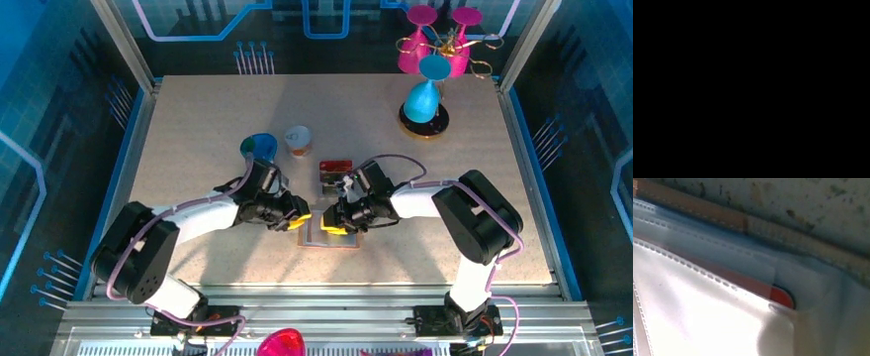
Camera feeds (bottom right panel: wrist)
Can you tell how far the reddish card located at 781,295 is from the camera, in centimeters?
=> Around 6.8 centimeters.
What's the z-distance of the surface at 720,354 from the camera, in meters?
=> Around 0.088 meters.
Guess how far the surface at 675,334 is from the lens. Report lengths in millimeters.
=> Around 101 millimeters.
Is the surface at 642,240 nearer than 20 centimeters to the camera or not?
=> Yes.
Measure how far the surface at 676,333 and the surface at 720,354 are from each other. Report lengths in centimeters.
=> Around 1.8 centimeters.
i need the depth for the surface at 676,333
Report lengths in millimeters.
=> Around 100 millimeters.
